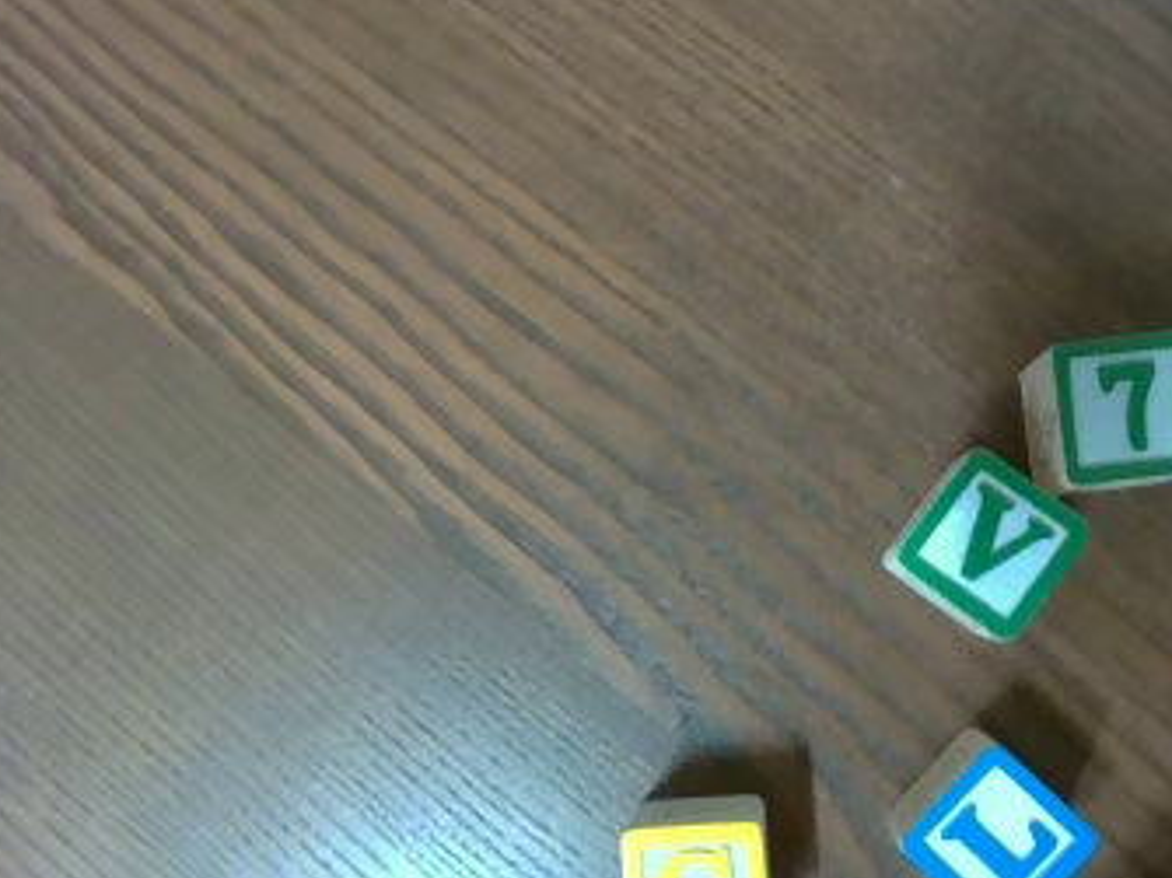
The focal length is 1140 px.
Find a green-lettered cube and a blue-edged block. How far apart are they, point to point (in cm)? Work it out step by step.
Green-lettered cube: at (988, 550), depth: about 23.6 cm
Blue-edged block: at (995, 837), depth: about 23.5 cm
Offset across the image: about 5.9 cm
Depth offset = 23.6 - 23.5 = 0.1 cm
Total distance = sqrt(offset across the image^2 + depth offset^2) = sqrt(5.9^2 + 0.1^2) = 5.9 cm
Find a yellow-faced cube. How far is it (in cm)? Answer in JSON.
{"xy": [690, 848], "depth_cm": 24.0}
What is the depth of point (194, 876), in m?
0.28
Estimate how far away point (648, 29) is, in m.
0.28
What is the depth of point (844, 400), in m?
0.27
